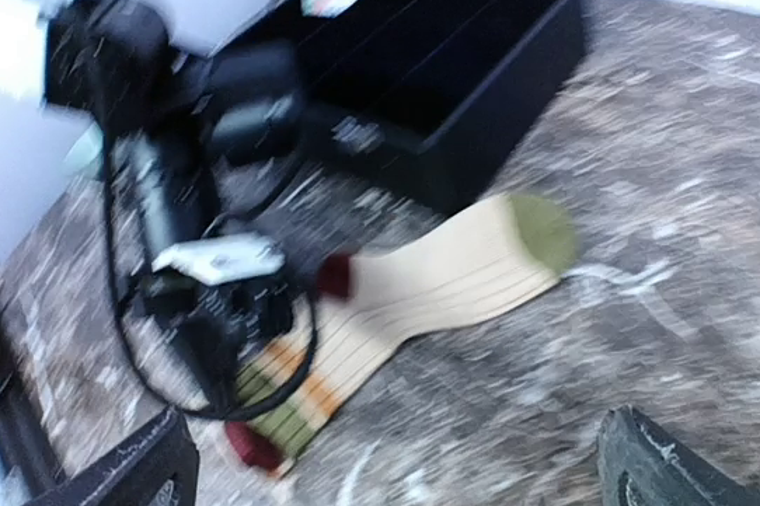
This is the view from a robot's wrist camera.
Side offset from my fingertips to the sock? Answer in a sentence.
The side-to-side move that centers the gripper on the sock is 7.0 centimeters right.
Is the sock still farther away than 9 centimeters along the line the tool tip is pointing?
yes
